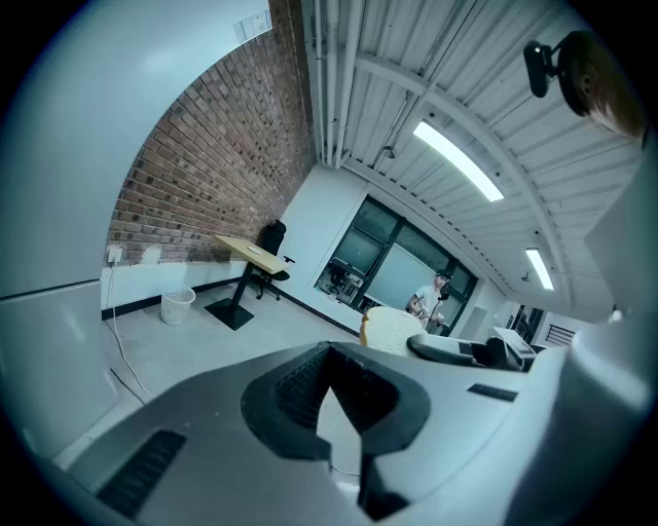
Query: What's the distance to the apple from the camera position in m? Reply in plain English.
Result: I can't see the apple here.
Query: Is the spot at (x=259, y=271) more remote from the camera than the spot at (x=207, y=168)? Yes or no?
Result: yes
